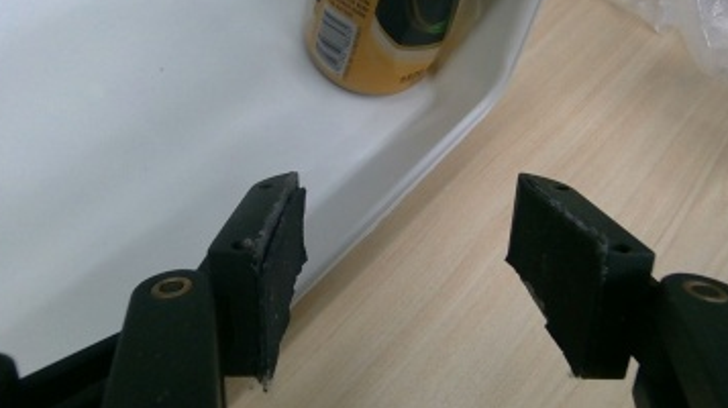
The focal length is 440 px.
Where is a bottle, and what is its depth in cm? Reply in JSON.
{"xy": [392, 13], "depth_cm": 15.2}
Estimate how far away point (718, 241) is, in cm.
20.6
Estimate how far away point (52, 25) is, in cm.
18.2
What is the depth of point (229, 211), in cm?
17.2
